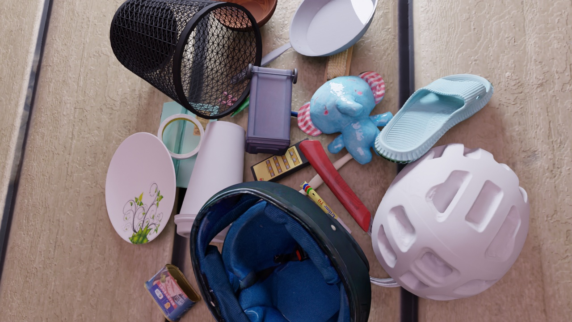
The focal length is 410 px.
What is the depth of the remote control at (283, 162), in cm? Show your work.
Edges: (253, 179), (303, 153)
True span across the view ≈ 11.1 cm
Apparent span = √((303 − 253)² + (179 − 153)²) = 56 px
Depth = focal length × true span ÷ apparent span = 410 × 11.1 ÷ 56 = 81.3 cm
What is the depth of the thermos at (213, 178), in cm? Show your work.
Edges: (227, 121), (187, 237)
True span across the view ≈ 24.0 cm
Apparent span = √((227 − 187)² + (237 − 121)²) = 123 px
Depth = focal length × true span ÷ apparent span = 410 × 24.0 ÷ 123 = 80.0 cm
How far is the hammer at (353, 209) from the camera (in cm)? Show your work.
Edges: (311, 139), (391, 287)
True span across the view ≈ 30.8 cm
Apparent span = √((391 − 311)² + (287 − 139)²) = 168 px
Depth = focal length × true span ÷ apparent span = 410 × 30.8 ÷ 168 = 75.2 cm
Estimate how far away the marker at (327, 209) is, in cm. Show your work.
Edges: (302, 182), (349, 233)
True span across the view ≈ 13.0 cm
Apparent span = √((349 − 302)² + (233 − 182)²) = 69 px
Depth = focal length × true span ÷ apparent span = 410 × 13.0 ÷ 69 = 77.2 cm
